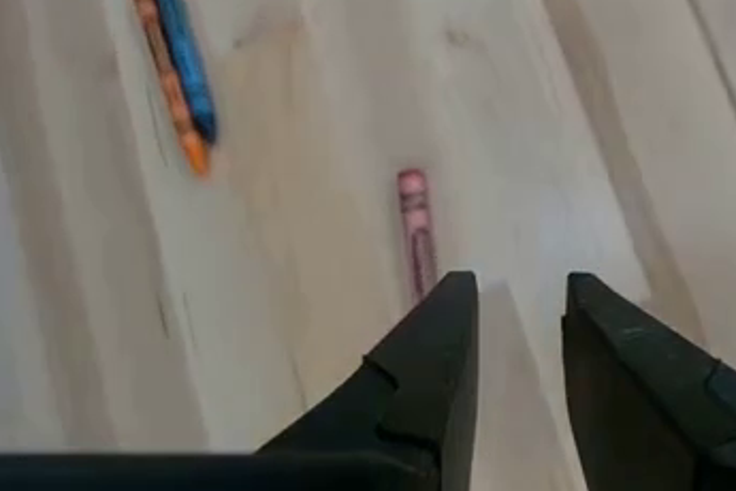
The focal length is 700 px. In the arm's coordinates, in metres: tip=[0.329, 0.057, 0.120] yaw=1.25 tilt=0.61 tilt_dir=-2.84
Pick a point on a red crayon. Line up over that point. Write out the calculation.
Red crayon: at (412, 184)
Where the gripper would land: (644, 298)
Gap right in the picture ≈ -0.076 m
Gap up in the picture ≈ 0.038 m
Picture right, in the arm's axes = (cos(yaw), sin(yaw)) = (cos(1.25), sin(1.25)) = (0.315, 0.949)
Picture up, in the arm's axes = (-sin(yaw), cos(yaw)) = (-0.949, 0.315)
Move = gap right * picture right + gap up * picture up = -0.076 * (0.315, 0.949) + 0.038 * (-0.949, 0.315) = (-0.060, -0.060) m
Target = tip + move = (0.329, 0.057) + (-0.060, -0.060) = (0.269, -0.003) m
Length of the move = sqrt((-0.060)^2 + (-0.060)^2) = 0.085 m
Lined up before moving (within 0.02 m)? 0.085 >= 0.02, so no
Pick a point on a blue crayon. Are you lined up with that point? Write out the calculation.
Blue crayon: at (184, 50)
Where the gripper would land: (644, 298)
Gap right in the picture ≈ -0.173 m
Gap up in the picture ≈ 0.096 m
Picture right, in the arm's axes = (cos(yaw), sin(yaw)) = (cos(1.25), sin(1.25)) = (0.315, 0.949)
Picture up, in the arm's axes = (-sin(yaw), cos(yaw)) = (-0.949, 0.315)
Move = gap right * picture right + gap up * picture up = -0.173 * (0.315, 0.949) + 0.096 * (-0.949, 0.315) = (-0.146, -0.134) m
Target = tip + move = (0.329, 0.057) + (-0.146, -0.134) = (0.183, -0.077) m
Length of the move = sqrt((-0.146)^2 + (-0.134)^2) = 0.198 m
Lined up (within 0.02 m)? 0.198 >= 0.02, so no
